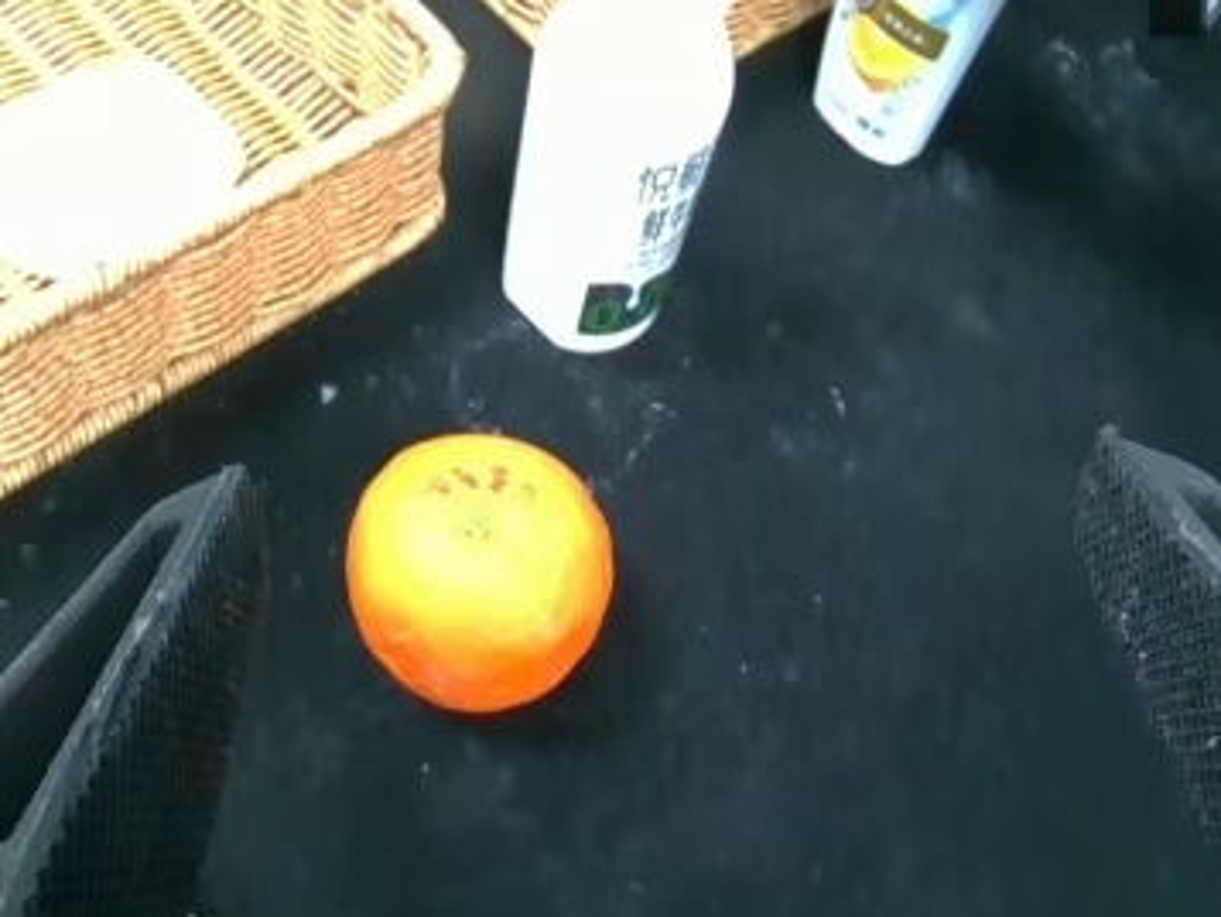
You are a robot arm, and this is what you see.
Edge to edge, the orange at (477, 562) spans 6.8 cm.
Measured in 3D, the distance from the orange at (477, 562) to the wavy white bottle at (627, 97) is 13.6 cm.
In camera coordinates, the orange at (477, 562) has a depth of 27.3 cm.
